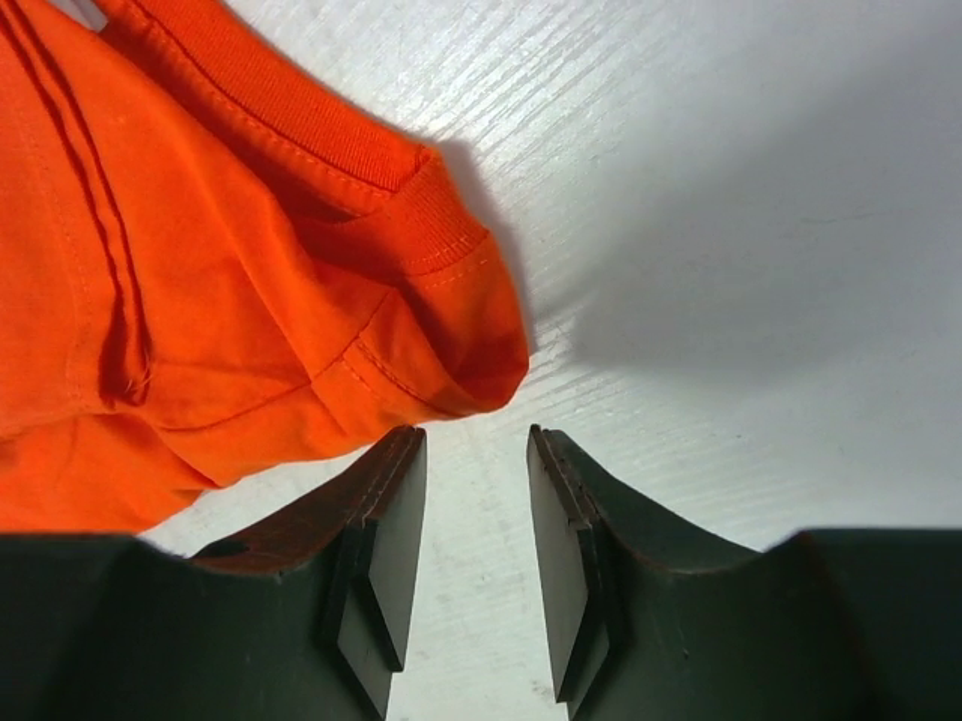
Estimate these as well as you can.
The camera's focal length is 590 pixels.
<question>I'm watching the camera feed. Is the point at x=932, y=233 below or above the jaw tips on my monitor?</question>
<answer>above</answer>
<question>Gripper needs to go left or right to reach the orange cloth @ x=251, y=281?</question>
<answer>left</answer>
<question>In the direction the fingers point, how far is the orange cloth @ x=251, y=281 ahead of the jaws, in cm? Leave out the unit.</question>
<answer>4.0</answer>
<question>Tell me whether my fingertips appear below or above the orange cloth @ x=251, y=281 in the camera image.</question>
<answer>below</answer>
